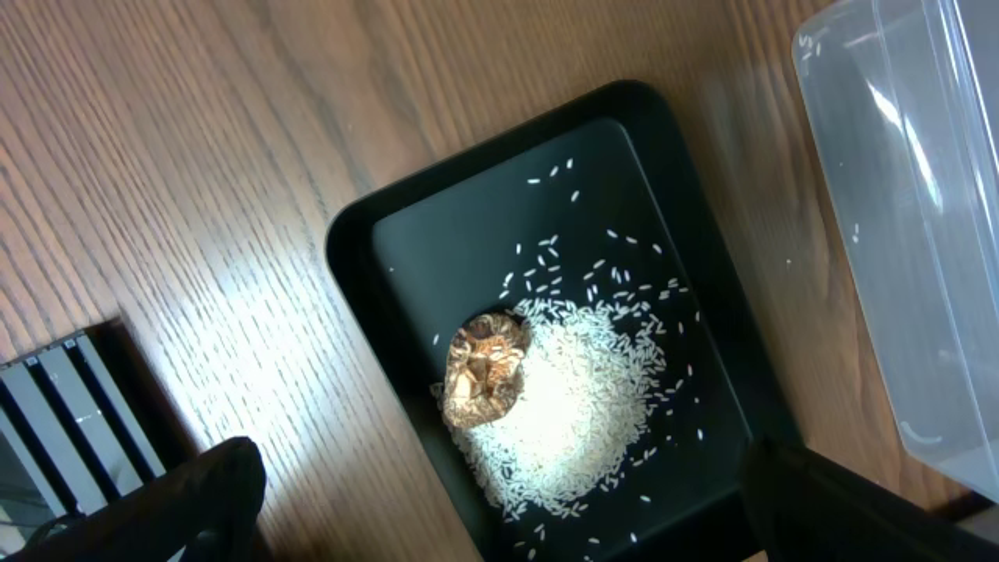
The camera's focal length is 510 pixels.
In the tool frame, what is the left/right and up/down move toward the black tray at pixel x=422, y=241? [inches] It's 1.8 in to the left and 1.3 in down in the gripper's frame.
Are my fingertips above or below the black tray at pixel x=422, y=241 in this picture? The fingertips appear below the black tray at pixel x=422, y=241 in the picture.
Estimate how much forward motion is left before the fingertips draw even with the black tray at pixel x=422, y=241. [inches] Close to 7.7 in.
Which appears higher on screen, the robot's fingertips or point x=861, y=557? In the picture, the robot's fingertips appear higher than point x=861, y=557.
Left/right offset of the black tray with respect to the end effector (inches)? 1.8 in to the left, more or less.
